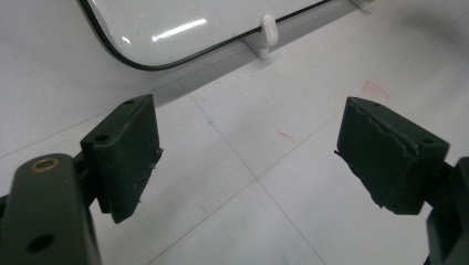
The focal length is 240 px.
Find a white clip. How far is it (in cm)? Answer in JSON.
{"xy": [259, 41], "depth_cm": 19.6}
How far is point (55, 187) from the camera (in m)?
0.06
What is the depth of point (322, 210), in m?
0.16
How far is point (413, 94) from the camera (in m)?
0.23
